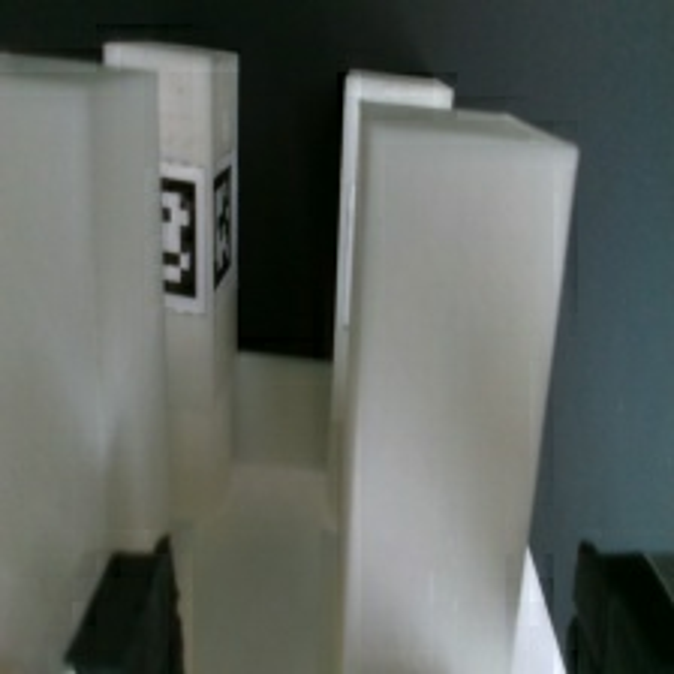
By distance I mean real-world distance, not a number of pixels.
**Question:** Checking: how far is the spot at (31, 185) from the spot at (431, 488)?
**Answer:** Best guess: 0.07 m.

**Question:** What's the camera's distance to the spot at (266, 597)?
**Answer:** Somewhere near 0.14 m.

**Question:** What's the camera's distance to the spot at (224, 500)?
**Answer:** Close to 0.16 m.

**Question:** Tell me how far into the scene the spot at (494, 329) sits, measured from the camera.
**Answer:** Roughly 0.08 m from the viewpoint.

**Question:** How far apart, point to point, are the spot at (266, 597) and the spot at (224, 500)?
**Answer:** It's about 0.03 m.

